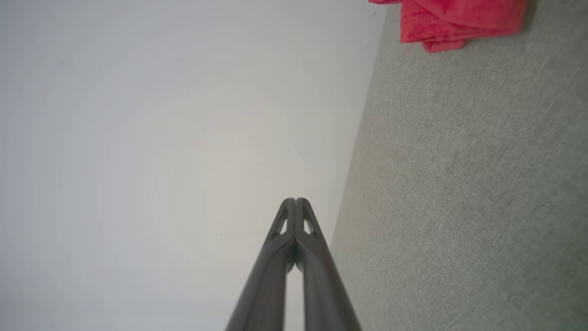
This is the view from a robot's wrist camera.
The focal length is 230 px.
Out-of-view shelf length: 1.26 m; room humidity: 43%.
(1) How far away from the viewer does the spot at pixel (70,299) sit (millimeters)?
Solution: About 699 millimeters
(2) Which of the garment located at (455,20) and the spot at pixel (106,169) is the camera farther from?
Solution: The spot at pixel (106,169)
(3) Could you work out the distance between the spot at pixel (540,273) and the garment located at (455,20) (millimeters)?
Solution: About 141 millimeters
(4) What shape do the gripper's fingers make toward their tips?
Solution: A narrow, tapering point
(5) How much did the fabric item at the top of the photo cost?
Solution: The photo can't show what the fabric item cost.
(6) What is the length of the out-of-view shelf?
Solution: The out-of-view shelf is 1.26 m long.
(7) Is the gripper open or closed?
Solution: The gripper is closed, with its fingertips together.
